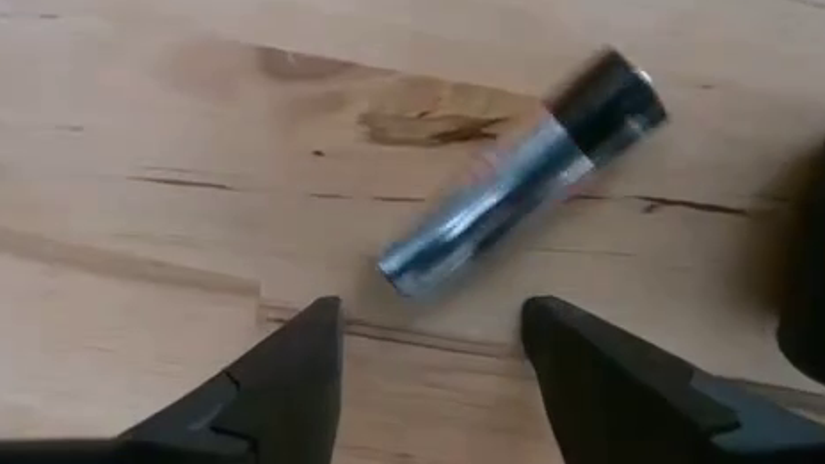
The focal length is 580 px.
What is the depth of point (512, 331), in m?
0.102
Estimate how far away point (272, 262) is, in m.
0.099
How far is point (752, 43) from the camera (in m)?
0.082
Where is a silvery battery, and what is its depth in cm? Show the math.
Position in the image: (605, 111)
Edge pixels: (400, 291), (647, 75)
Size in pixels = √((647 - 400)² + (291 - 75)²) = 328 px
True size ≈ 5.0 cm
Distance from the camera = focal length × true size / size in pixels = 580 × 5.0 / 328 = 8.8 cm
